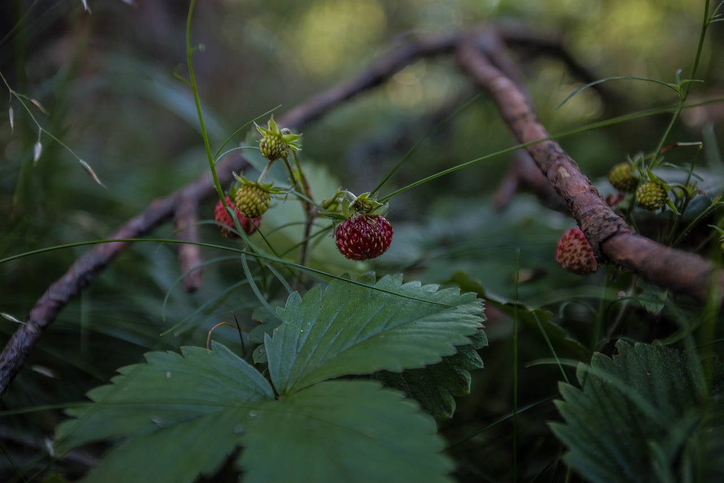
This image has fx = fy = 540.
- the red wild strawberry at (x=363, y=236) width: 12 millimeters.
- max dimension of the strawberry calyx at (x=276, y=141): 11 millimeters.
